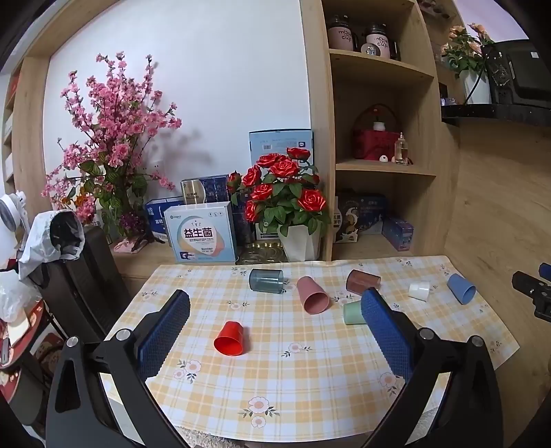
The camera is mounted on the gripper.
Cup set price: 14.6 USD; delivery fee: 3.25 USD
Less than 30 inches between the lens and the surface at (325, 318)? Yes or no?
yes

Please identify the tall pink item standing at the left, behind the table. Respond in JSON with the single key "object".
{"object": "arrangement of pink blossom branches"}

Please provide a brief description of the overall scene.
An indoor table bears several cups in different colours, most of them lying on their sides. Behind it are shelves holding assorted boxes and containers, along with decorative floral displays. Two black gripper fingers extend into the view from below.

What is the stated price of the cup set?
14.6 USD

The checked tablecloth near (293, 379) or the white cup near (419, 290), farther from camera? Use a full sentence.
Of the checked tablecloth near (293, 379) and the white cup near (419, 290), the one with the larger depth is the white cup.

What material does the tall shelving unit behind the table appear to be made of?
Wood or wood-effect board

